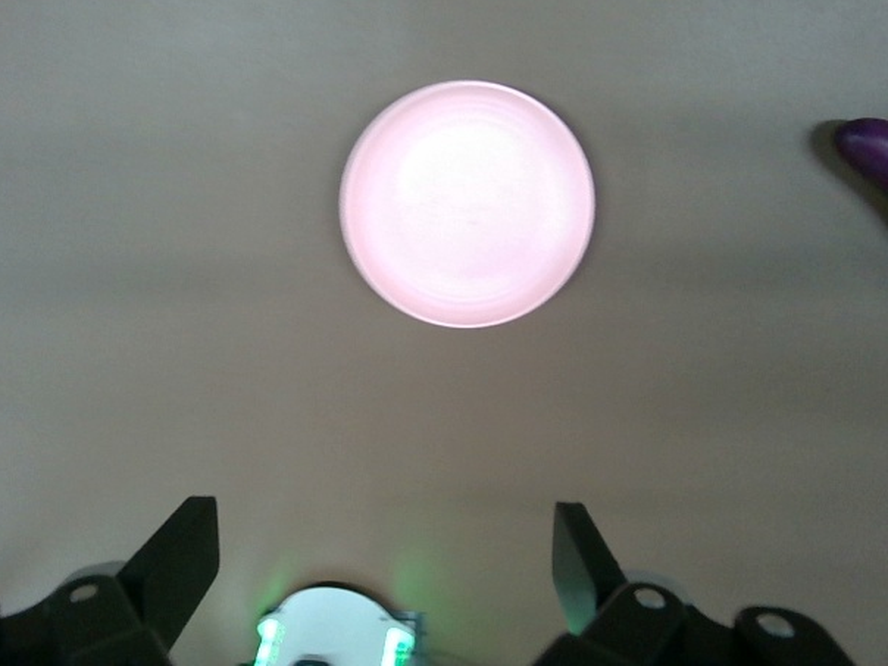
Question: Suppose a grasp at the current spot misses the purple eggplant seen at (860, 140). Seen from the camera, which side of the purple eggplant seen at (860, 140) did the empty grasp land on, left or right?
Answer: left

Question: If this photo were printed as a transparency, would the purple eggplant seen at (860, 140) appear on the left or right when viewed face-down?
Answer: left

